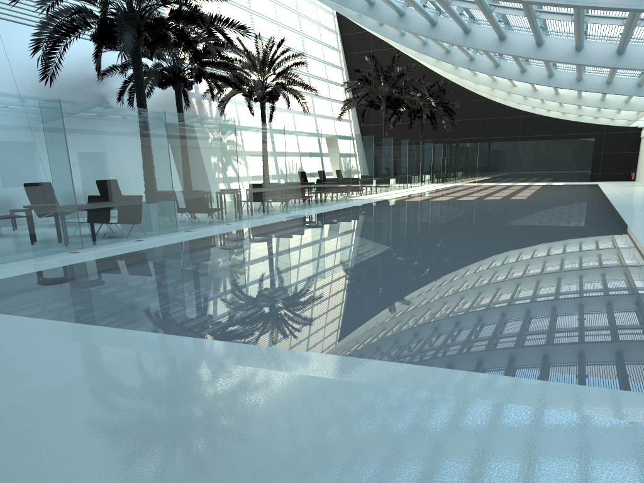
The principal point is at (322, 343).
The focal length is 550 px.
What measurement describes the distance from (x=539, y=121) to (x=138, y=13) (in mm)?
31201

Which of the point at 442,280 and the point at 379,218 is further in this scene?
the point at 379,218

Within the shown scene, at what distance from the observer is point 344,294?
6515mm

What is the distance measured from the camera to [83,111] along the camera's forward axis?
10.2 m

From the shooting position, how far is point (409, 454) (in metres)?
2.80

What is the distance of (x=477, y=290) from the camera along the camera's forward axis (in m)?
6.51

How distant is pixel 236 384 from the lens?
12.3 ft

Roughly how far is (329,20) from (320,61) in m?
4.45

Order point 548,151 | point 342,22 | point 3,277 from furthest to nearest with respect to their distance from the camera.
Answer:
point 342,22 → point 548,151 → point 3,277

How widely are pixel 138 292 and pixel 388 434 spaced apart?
482 centimetres

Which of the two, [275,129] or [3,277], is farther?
[275,129]

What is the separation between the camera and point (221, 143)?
14169 mm

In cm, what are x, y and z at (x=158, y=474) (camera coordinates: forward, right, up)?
(267, -80, -64)

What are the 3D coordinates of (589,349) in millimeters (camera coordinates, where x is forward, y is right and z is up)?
(4395, 2145, -52)

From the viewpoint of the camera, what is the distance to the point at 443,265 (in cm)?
815

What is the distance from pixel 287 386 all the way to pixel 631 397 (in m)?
2.21

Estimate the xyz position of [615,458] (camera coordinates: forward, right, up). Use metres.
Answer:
(2.71, 1.45, -0.57)

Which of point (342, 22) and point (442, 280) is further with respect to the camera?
point (342, 22)

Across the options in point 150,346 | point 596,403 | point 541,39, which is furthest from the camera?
point 541,39

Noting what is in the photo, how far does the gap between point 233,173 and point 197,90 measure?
453 inches

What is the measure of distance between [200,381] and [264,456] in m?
1.20

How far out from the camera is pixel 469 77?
25.8 meters

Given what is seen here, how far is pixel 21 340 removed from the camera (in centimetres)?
486
